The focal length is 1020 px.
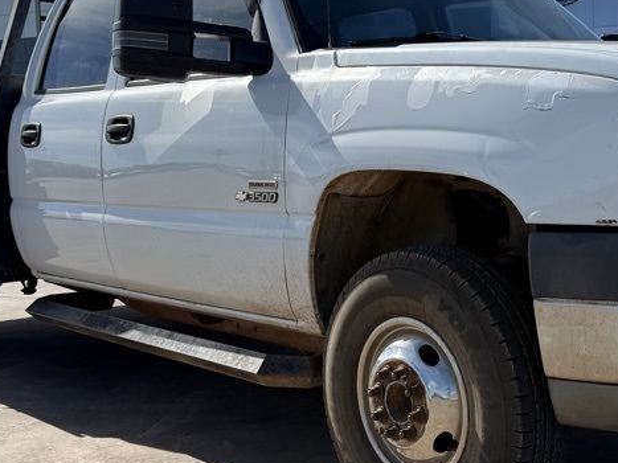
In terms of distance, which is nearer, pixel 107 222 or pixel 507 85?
pixel 507 85

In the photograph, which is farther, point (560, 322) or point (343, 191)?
point (343, 191)

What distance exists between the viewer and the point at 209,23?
3560mm

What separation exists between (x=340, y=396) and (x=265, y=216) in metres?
0.70

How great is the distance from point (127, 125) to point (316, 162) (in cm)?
123

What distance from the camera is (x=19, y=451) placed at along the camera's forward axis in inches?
167

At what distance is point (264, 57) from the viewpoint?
346cm

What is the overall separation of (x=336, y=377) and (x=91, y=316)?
1866 millimetres

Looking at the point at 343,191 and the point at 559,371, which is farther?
the point at 343,191

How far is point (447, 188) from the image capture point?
10.6ft

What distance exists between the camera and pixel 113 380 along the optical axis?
548cm

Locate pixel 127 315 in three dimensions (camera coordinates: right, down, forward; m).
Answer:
(-0.85, 0.40, 5.00)

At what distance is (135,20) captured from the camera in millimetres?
3245

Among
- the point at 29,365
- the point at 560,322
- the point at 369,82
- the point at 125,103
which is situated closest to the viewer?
the point at 560,322

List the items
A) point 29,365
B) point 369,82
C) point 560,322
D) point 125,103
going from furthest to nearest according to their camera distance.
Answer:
point 29,365, point 125,103, point 369,82, point 560,322

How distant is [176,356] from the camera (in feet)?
12.8

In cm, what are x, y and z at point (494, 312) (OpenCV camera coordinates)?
(48, 21, 264)

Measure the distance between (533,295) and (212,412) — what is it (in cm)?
247

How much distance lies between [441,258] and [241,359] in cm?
104

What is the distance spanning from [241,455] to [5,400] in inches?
65.1

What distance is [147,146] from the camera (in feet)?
13.3

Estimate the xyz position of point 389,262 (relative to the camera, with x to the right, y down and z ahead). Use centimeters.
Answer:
(24, 9, 297)

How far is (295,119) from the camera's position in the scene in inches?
131
